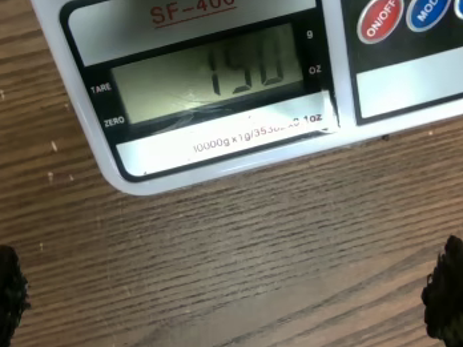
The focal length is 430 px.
### How much higher or lower than the tool line is the scale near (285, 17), as seen by the wrist camera (m)? Answer in a sentence.
The end-effector-frame vertical offset from the gripper line to the scale comes out to 0.045 m up.

### Along the approach direction, how far is the scale past the fingertips (m)? Answer in a sentence.
The gripper's remaining advance to be level with the scale is 0.047 m.

### How far do I shift left or right to line up with the scale (m)? Answer in a sentence.
To be in line with the scale, the fingertips should slide 0.014 m to the right.

